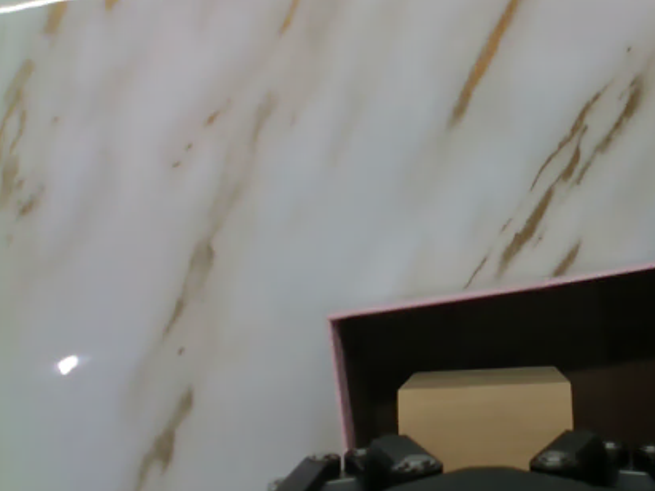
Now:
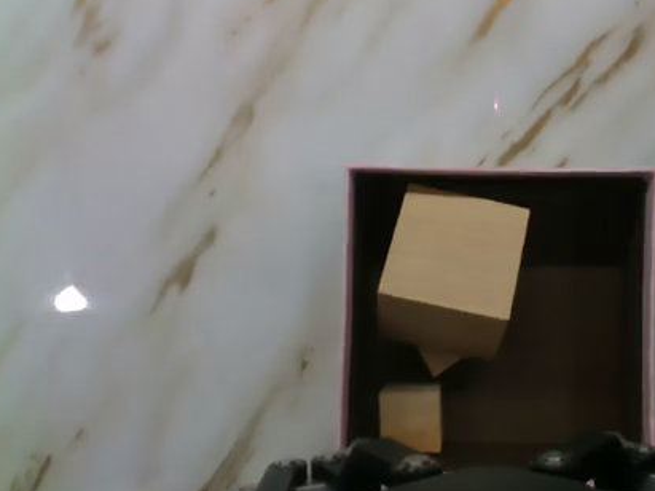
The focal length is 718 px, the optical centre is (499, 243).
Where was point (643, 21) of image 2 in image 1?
[640, 69]
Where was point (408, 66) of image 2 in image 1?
[382, 167]
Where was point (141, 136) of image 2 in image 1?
[88, 301]
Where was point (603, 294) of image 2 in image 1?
[649, 391]
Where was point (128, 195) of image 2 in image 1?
[85, 371]
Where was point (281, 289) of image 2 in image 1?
[277, 449]
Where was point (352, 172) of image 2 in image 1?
[335, 323]
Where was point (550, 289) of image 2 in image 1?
[587, 396]
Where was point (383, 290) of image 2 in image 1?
hidden
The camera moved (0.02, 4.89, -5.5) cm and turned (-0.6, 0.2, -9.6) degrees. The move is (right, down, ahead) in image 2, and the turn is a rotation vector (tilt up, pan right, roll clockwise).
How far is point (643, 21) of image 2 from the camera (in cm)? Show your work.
Match in image 1: (640, 69)
Lens distortion: small
With the camera's turn undone = (640, 69) rotated by (0.6, -0.2, 9.6) degrees = (665, 87)
Disparity in y = 87 - 21 = 66 px
Pixels from centre = 87 - 243 = -156 px
Depth = (focal length * move down - pixels from centre * move ahead) / disparity = (718 * 4.89 - (-156) * (-5.5)) / 66 = (3511.02 - 858) / 66 = 2653.02 / 66 = 40.2 cm
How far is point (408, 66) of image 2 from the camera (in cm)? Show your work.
Match in image 1: (382, 167)
Lens distortion: small
With the camera's turn undone = (382, 167) rotated by (0.6, -0.2, 9.6) degrees = (394, 141)
Disparity in y = 141 - 66 = 75 px
Pixels from centre = 141 - 243 = -102 px
Depth = (focal length * move down - pixels from centre * move ahead) / disparity = (718 * 4.89 - (-102) * (-5.5)) / 75 = (3511.02 - 561) / 75 = 2950.02 / 75 = 39.3 cm
